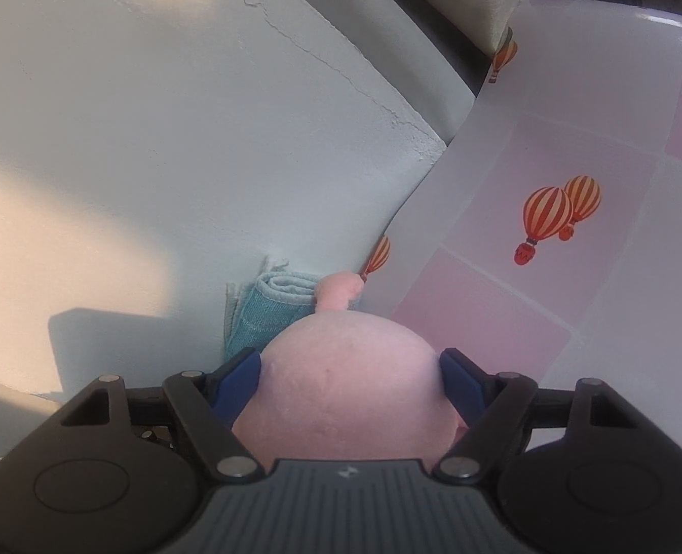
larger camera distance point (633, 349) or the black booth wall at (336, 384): No black booth wall in this image.
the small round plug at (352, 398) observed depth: Not found.
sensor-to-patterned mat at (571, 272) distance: 17.0 centimeters.
